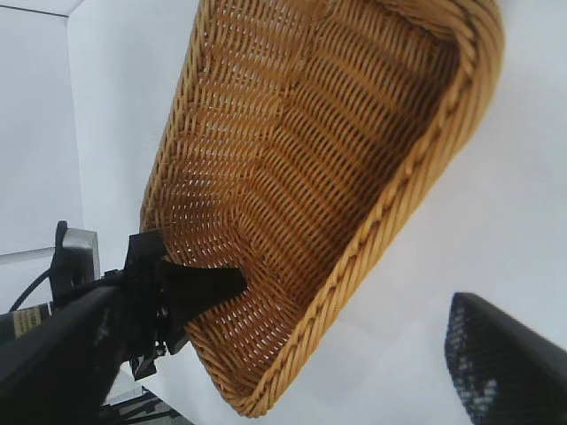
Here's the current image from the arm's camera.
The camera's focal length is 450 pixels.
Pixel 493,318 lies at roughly 10.2 cm from the camera.
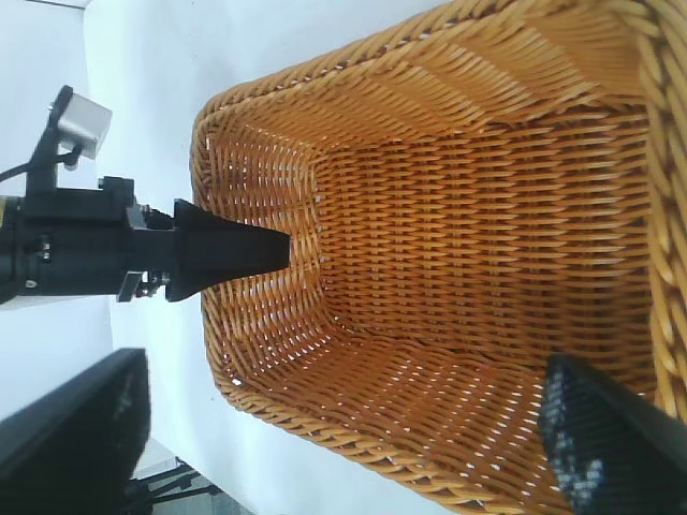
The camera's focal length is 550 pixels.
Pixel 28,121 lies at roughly 73.4 cm from the camera.
